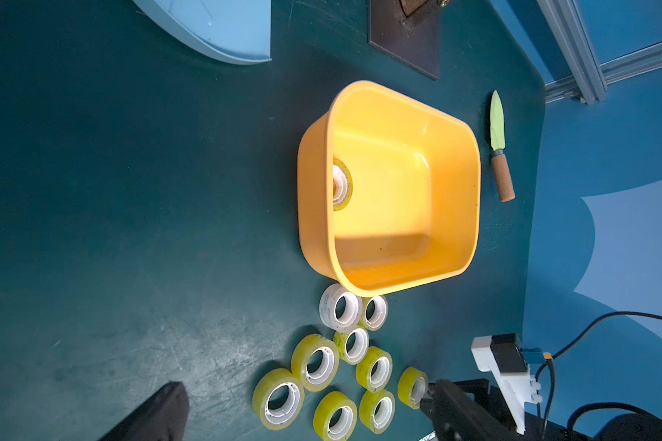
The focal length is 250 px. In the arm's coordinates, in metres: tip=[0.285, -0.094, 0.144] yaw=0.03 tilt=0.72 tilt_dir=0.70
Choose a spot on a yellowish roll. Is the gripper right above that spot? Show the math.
Yellowish roll: at (316, 379)
Where the gripper would land: (218, 298)
Gap right in the image: about 0.088 m
Gap up in the image: about -0.087 m
Image right, in the arm's axes = (cos(yaw), sin(yaw)) = (cos(0.03), sin(0.03)) = (1.000, 0.030)
Image up, in the arm's axes = (-sin(yaw), cos(yaw)) = (-0.030, 1.000)
Move = gap right * image right + gap up * image up = 0.088 * (1.000, 0.030) + (-0.087) * (-0.030, 1.000) = (0.091, -0.084) m
Target = tip + move = (0.285, -0.094) + (0.091, -0.084) = (0.376, -0.178) m
Length of the move = sqrt(0.091^2 + (-0.084)^2) = 0.124 m
Lined up (within 0.02 m)? 0.124 >= 0.02, so no
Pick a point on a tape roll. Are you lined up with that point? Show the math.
Tape roll: at (276, 418)
Where the gripper would land: (218, 298)
Gap right in the image: about 0.044 m
Gap up in the image: about -0.104 m
Image right, in the arm's axes = (cos(yaw), sin(yaw)) = (cos(0.03), sin(0.03)) = (1.000, 0.030)
Image up, in the arm's axes = (-sin(yaw), cos(yaw)) = (-0.030, 1.000)
Move = gap right * image right + gap up * image up = 0.044 * (1.000, 0.030) + (-0.104) * (-0.030, 1.000) = (0.047, -0.103) m
Target = tip + move = (0.285, -0.094) + (0.047, -0.103) = (0.332, -0.197) m
Length of the move = sqrt(0.047^2 + (-0.103)^2) = 0.113 m
Lined up (within 0.02 m)? 0.113 >= 0.02, so no
